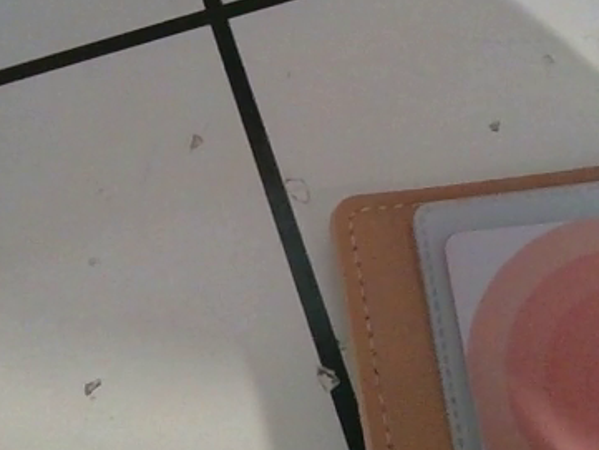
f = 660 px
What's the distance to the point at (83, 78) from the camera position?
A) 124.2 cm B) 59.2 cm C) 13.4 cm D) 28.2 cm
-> C)
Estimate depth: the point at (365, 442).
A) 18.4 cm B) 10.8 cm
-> B)
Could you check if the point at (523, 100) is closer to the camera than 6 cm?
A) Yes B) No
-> B)
